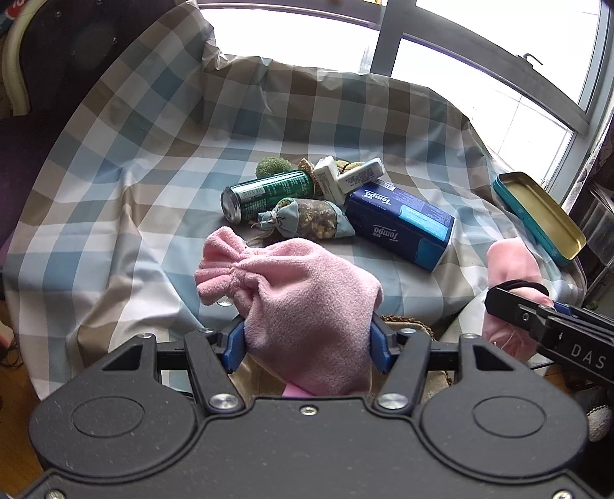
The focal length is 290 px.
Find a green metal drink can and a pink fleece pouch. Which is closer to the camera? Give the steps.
Green metal drink can: at (244, 200), depth ≈ 37.4 cm
Pink fleece pouch: at (306, 304), depth ≈ 11.7 cm
Comparison: 11.7 < 37.4
Closer to the camera: pink fleece pouch
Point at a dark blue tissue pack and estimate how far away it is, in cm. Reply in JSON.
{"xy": [384, 213], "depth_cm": 39.1}
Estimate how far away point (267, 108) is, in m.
0.619
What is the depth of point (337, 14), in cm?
62.9
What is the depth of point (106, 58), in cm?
40.1
